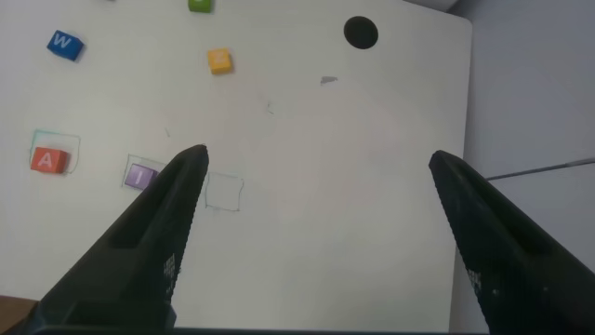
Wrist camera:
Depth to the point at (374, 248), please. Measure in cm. About 44.6 centimeters from the camera.
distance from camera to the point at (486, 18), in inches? The depth is 19.8 inches.
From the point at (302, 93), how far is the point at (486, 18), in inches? That's roughly 13.4 inches.
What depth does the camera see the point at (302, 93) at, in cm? 46.6 centimeters or so.
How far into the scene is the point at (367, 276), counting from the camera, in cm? 43.8 centimeters.
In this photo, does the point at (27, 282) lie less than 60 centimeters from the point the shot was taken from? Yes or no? Yes
